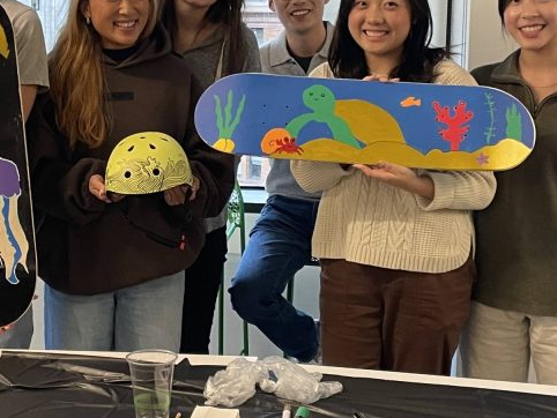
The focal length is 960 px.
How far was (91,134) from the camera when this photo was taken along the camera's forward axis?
2.08m

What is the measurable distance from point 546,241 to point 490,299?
0.57ft

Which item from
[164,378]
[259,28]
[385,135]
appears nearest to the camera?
[164,378]

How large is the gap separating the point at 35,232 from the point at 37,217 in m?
0.08

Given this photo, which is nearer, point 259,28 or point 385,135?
point 385,135

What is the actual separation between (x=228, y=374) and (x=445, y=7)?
199 centimetres

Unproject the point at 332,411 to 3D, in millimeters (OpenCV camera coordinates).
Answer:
(86, 332, 1629)

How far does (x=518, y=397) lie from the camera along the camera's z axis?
175cm

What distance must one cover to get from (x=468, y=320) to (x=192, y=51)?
926 millimetres

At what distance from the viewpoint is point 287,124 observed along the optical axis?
82.0 inches

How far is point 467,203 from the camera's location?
6.71ft

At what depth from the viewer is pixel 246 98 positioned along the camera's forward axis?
210cm

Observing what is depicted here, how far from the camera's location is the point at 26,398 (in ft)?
5.37

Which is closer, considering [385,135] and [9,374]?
[9,374]

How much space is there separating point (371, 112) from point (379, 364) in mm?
546

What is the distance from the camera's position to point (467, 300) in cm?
210

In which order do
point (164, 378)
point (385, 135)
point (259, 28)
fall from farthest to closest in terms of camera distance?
point (259, 28) > point (385, 135) > point (164, 378)

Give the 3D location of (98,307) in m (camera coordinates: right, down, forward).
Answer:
(-0.39, 0.21, 2.09)

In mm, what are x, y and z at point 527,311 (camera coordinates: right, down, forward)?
(527, 214, 2121)

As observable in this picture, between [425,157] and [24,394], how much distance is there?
0.94 metres

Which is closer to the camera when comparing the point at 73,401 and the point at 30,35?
the point at 73,401

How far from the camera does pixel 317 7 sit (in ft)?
8.68

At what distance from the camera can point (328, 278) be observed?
2.13m
